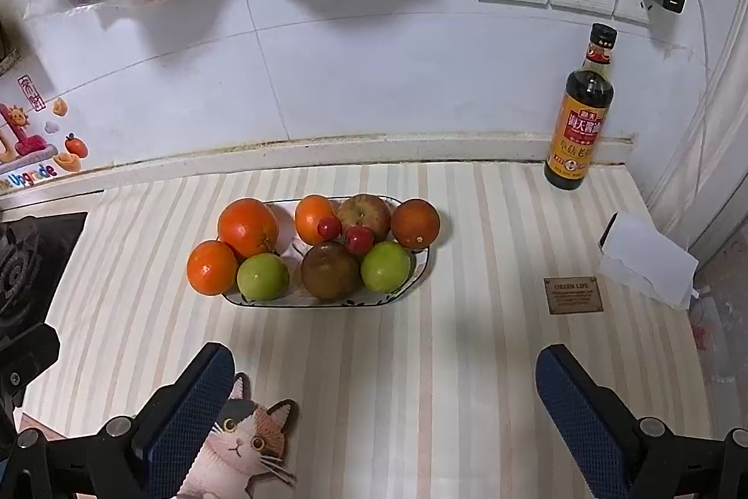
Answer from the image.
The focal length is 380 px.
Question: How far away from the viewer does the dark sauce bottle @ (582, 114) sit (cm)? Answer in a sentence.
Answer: Relative to the camera, the dark sauce bottle @ (582, 114) sits at a depth of 39.5 centimetres.

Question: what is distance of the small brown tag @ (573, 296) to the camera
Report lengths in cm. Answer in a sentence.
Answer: Seen from the camera, the small brown tag @ (573, 296) lies at a depth of 40.7 centimetres.

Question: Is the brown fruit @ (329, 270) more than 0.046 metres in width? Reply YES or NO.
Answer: YES

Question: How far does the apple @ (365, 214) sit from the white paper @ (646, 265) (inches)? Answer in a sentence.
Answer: The white paper @ (646, 265) and the apple @ (365, 214) are 14.5 inches apart.

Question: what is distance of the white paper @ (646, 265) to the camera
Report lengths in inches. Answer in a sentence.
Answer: The white paper @ (646, 265) is at a depth of 15.7 inches.

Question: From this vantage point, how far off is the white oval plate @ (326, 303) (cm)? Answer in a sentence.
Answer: The distance between the lens and the white oval plate @ (326, 303) is 42.1 centimetres.

